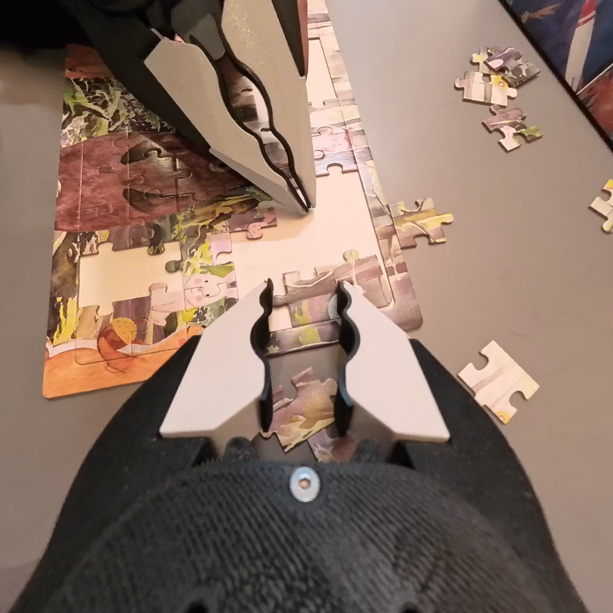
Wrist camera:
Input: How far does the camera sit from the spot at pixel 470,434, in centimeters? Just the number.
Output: 6.3
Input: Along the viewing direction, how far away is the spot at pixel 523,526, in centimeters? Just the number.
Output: 4.8
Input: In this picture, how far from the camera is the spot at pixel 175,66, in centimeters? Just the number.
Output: 11.9
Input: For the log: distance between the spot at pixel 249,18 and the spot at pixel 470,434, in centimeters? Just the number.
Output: 17.8
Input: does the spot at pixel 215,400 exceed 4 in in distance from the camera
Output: No
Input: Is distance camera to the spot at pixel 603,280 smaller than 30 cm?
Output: Yes
